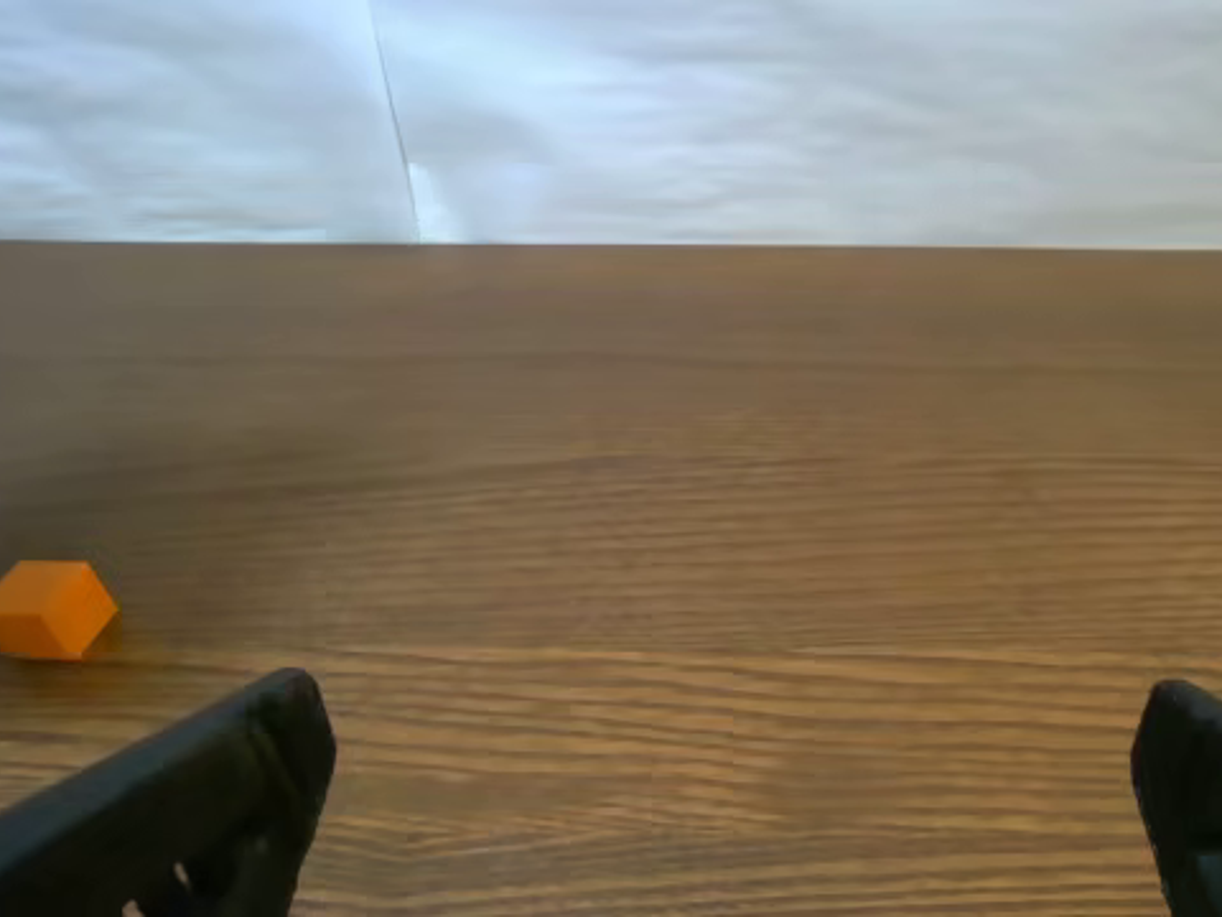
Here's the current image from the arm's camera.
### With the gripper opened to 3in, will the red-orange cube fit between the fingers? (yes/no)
Yes

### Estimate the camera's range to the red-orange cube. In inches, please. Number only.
11.6

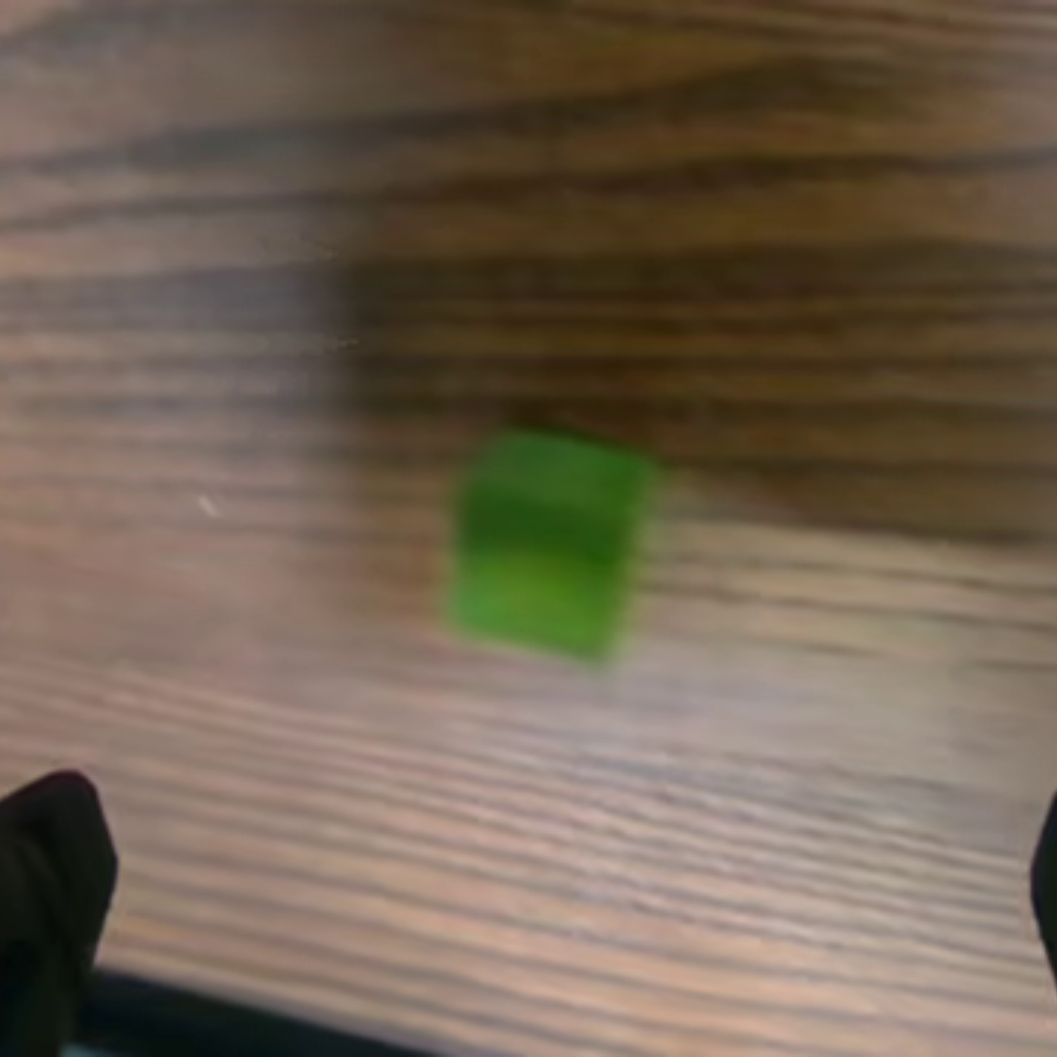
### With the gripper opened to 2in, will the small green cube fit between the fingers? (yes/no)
Yes

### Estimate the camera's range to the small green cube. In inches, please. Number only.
5.5

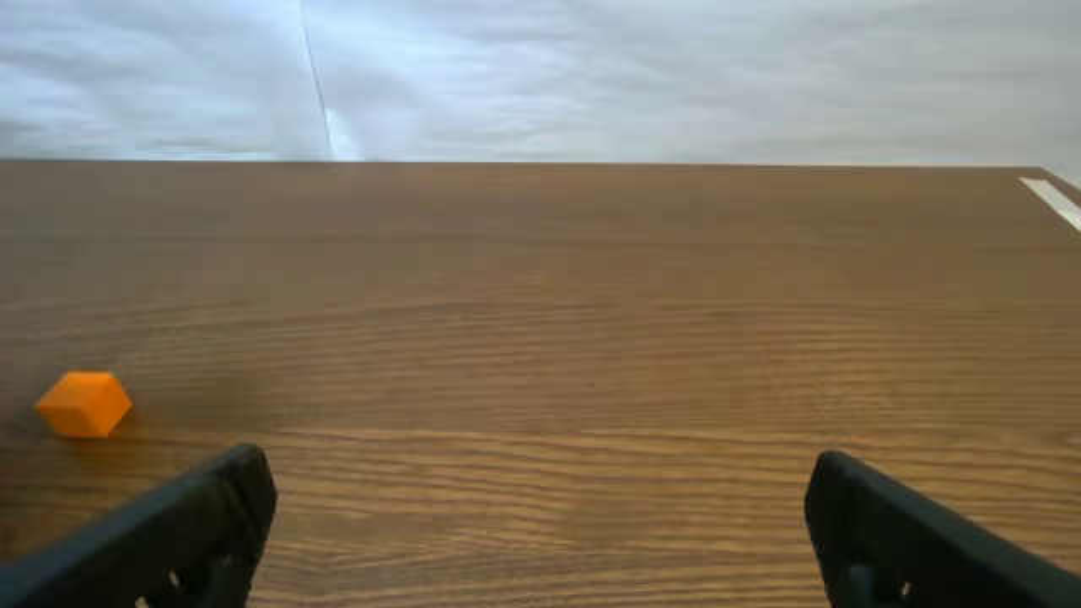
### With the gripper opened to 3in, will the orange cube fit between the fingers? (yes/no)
Yes

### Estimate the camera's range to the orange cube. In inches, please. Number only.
11.7

